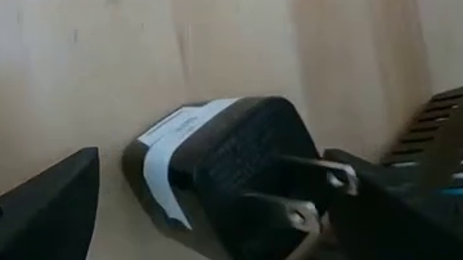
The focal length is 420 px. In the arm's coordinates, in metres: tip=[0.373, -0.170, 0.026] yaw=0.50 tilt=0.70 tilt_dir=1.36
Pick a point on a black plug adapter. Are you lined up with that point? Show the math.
Black plug adapter: pixel (229, 179)
Going straight down, the gripper lands at: (213, 167)
Gap right in the picture ≈ -0.006 m (as if seen from straight overhead; perspective puts the point's pixel right of the landing spot)
Gap up in the picture ≈ -0.002 m
Picture right, in the arm's axes = (cos(yaw), sin(yaw)) = (cos(0.50), sin(0.50)) = (0.878, 0.479)
Picture up, in the arm's axes = (-sin(yaw), cos(yaw)) = (-0.479, 0.878)
Move = gap right · picture right + gap up · picture up = -0.006 · (0.878, 0.479) + (-0.002) · (-0.479, 0.878) = (-0.004, -0.005) m
New position = tip + move = (0.373, -0.170) + (-0.004, -0.005) = (0.369, -0.175) m
Distance to move = √((-0.004)² + (-0.005)²) = 0.006 m
Lined up (within 0.02 m)? 0.006 < 0.02, so yes
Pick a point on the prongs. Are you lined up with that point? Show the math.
Prongs: pixel (333, 178)
Going straight down, the gripper lands at: (213, 167)
Gap right in the picture ≈ 0.015 m
Gap up in the picture ≈ -0.002 m
Picture right, in the arm's axes = (cos(yaw), sin(yaw)) = (cos(0.50), sin(0.50)) = (0.878, 0.479)
Picture up, in the arm's axes = (-sin(yaw), cos(yaw)) = (-0.479, 0.878)
Move = gap right · picture right + gap up · picture up = 0.015 · (0.878, 0.479) + (-0.002) · (-0.479, 0.878) = (0.014, 0.005) m
New position = tip + move = (0.373, -0.170) + (0.014, 0.005) = (0.387, -0.165) m
Distance to move = √(0.014² + 0.005²) = 0.015 m
Lined up (within 0.02 m)? 0.015 < 0.02, so yes
